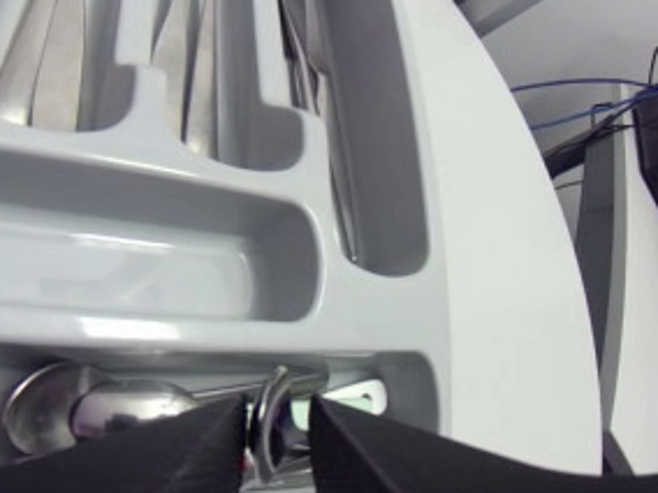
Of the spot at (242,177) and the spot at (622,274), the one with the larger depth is the spot at (622,274).
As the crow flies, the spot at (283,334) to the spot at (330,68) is 16.0 centimetres.
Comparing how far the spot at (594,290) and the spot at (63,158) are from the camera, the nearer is the spot at (63,158).
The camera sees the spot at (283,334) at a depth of 16.5 centimetres.
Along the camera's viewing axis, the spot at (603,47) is 91.1 centimetres out.
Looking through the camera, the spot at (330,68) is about 26.7 centimetres away.
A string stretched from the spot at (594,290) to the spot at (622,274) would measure 4.3 centimetres.
